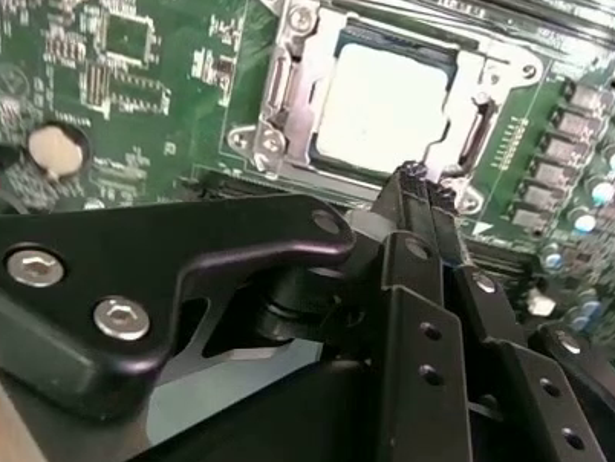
Depth estimate for point (473, 195), please. I need it in inches. Leave out the unit.
Answer:
9.4
How far is point (173, 144) located from point (86, 182)? I need it in inches. Leave out the unit.
Answer:
1.6
Next: point (173, 144) or point (115, 224), which is closer to the camera?
Answer:
point (115, 224)
Point (86, 182) — depth? I need it in inches. Leave out the unit.
Answer:
9.9
For this image, determine the depth of point (556, 135). I need it in inches. Leave out the unit.
Answer:
8.6
Checking: how far is point (364, 112) from my camera right now? I need it in inches. Leave out the unit.
Answer:
8.5
Distance of point (582, 355) from the lens? I need it in inches. Leave out the unit.
Answer:
4.3
